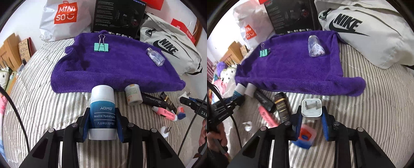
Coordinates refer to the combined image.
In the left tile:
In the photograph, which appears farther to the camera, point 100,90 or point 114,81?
point 114,81

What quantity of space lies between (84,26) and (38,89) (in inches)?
11.65

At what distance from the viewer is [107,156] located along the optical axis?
0.289ft

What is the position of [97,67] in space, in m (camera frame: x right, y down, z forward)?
(-0.011, -0.050, 0.174)

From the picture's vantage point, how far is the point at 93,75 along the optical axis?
0.391 ft

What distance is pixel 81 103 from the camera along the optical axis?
13.2cm

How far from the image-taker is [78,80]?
11.8 cm

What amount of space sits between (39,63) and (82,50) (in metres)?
0.139

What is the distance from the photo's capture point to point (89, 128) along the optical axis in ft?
0.294

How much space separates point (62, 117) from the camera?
4.51 inches

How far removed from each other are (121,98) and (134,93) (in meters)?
0.029

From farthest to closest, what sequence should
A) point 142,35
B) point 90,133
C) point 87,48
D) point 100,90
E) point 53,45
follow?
1. point 142,35
2. point 53,45
3. point 87,48
4. point 100,90
5. point 90,133

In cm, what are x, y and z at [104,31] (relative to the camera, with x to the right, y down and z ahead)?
(0.9, -20.9, 23.1)

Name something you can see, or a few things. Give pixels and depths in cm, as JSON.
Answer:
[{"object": "purple towel", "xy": [116, 64], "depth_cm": 18.8}]

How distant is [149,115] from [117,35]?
354mm

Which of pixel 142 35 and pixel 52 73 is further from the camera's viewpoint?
pixel 142 35

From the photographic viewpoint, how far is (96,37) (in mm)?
226

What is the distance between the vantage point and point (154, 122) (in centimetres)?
12.5
